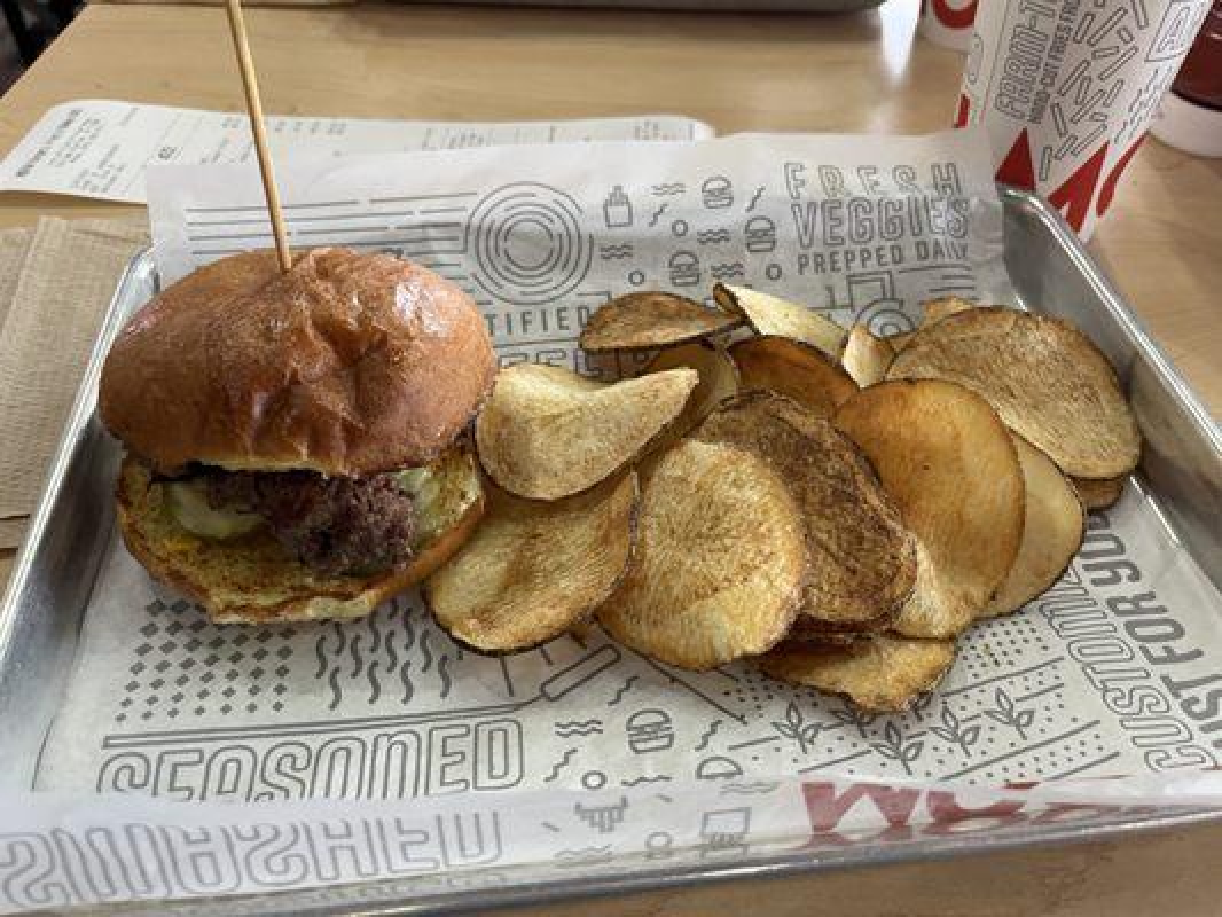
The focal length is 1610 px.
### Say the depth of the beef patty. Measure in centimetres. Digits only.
44.4

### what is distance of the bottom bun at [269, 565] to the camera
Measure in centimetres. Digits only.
46.2

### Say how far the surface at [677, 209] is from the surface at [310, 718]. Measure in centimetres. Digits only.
22.0

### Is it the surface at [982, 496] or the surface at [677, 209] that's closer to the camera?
surface at [982, 496]

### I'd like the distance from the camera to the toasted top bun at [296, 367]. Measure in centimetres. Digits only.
43.6

